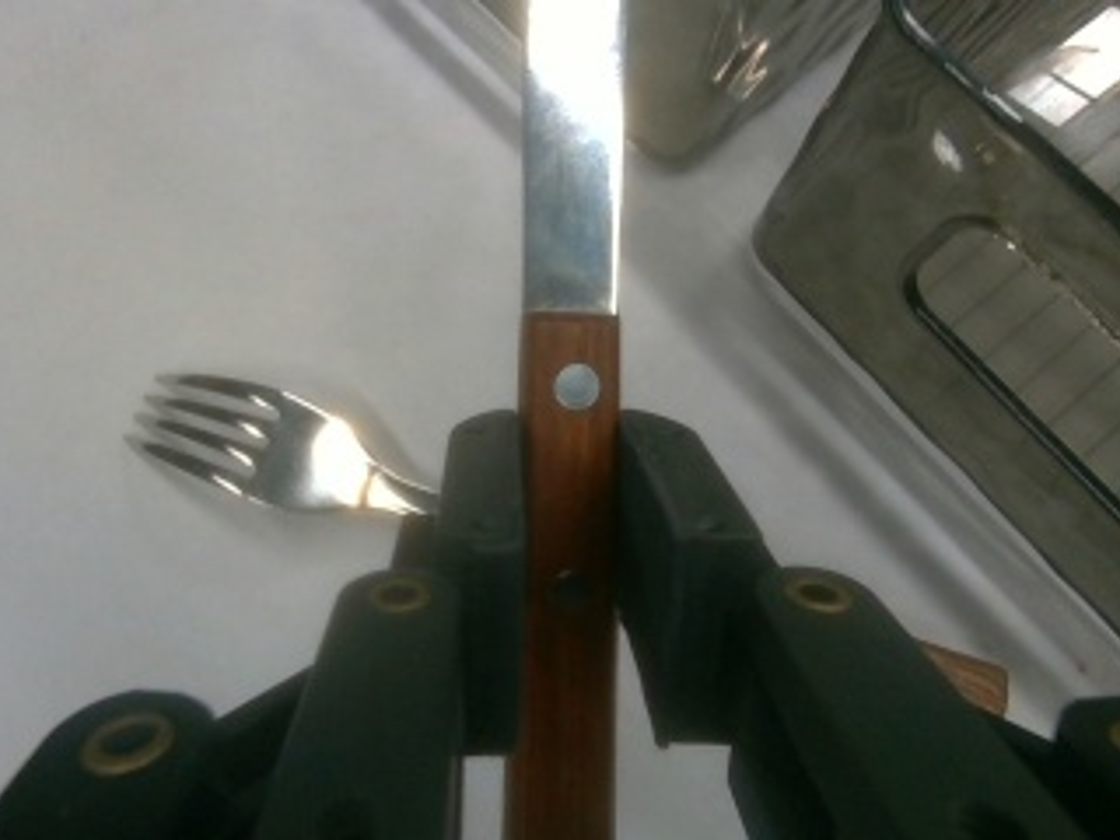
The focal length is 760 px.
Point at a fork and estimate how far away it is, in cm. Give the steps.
Pixel: (246, 435)
Edge pixels: (269, 502), (314, 404)
Apparent span = sqrt((314 - 269)^2 + (502 - 404)^2) = 108 px
Actual span ≈ 2.3 cm
Distance from the camera = focal length * actual span / apparent span = 760 * 2.3 / 108 = 16.2 cm
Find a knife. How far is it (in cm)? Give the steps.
Pixel: (558, 771)
Edge pixels: (522, 418), (616, 421)
Apparent span = sqrt((616 - 522)^2 + (421 - 418)^2) = 94 px
Actual span ≈ 1.1 cm
Distance from the camera = focal length * actual span / apparent span = 760 * 1.1 / 94 = 8.9 cm
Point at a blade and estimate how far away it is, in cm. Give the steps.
Pixel: (575, 96)
Edge pixels: (523, 157), (621, 157)
Apparent span = 621 - 523 = 98 px
Actual span ≈ 1.1 cm
Distance from the camera = focal length * actual span / apparent span = 760 * 1.1 / 98 = 8.5 cm
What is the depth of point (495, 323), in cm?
19.0
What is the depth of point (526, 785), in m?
0.087
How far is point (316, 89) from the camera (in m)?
0.209
